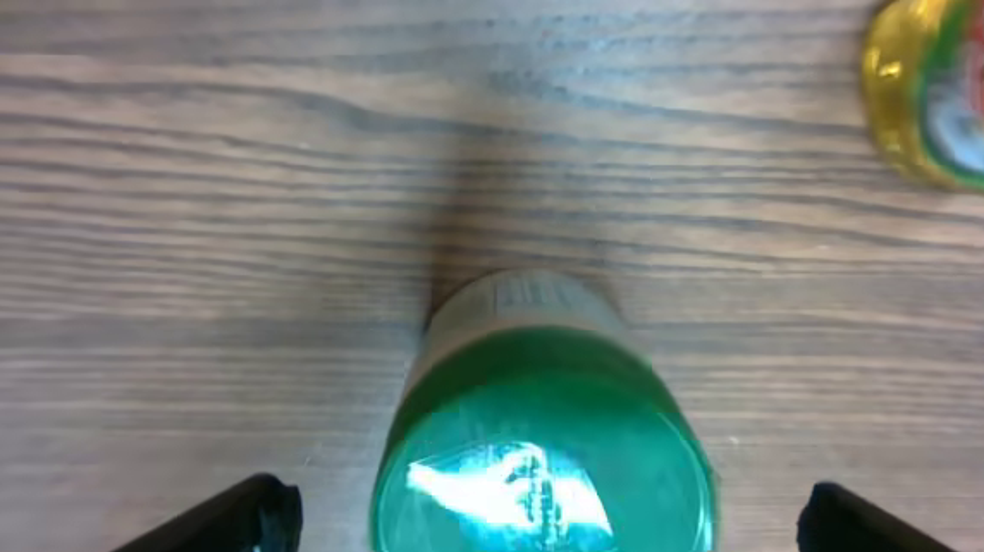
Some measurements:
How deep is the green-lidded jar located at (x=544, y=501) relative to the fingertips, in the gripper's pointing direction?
The approach depth from the fingertips to the green-lidded jar located at (x=544, y=501) is about 5mm.
